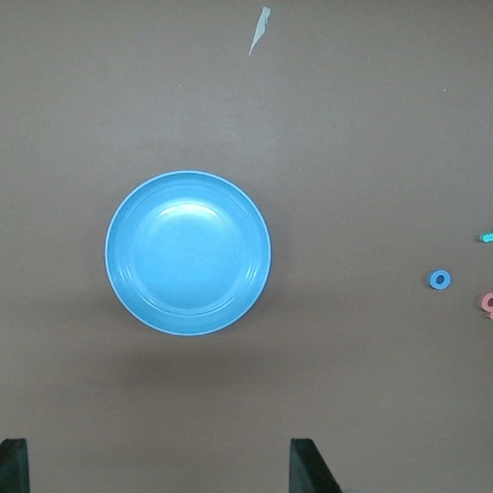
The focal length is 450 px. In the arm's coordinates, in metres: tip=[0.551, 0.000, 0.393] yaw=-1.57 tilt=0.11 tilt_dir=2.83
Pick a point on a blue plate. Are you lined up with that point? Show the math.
Blue plate: pixel (188, 245)
Where the gripper would land: (190, 268)
Gap right in the picture ≈ -0.002 m
Gap up in the picture ≈ 0.028 m
Picture right, in the arm's axes = (cos(yaw), sin(yaw)) = (cos(-1.57), sin(-1.57)) = (0.001, -1.000)
Picture up, in the arm's axes = (-sin(yaw), cos(yaw)) = (1.000, 0.001)
Move = gap right × picture right + gap up × picture up = -0.002 × (0.001, -1.000) + 0.028 × (1.000, 0.001) = (0.028, 0.002) m
Goal = tip + move = (0.551, 0.000) + (0.028, 0.002) = (0.579, 0.002) m
Length of the move = √(0.028² + 0.002²) = 0.028 m
Lined up (within 0.02 m)? 0.028 ≥ 0.02, so no
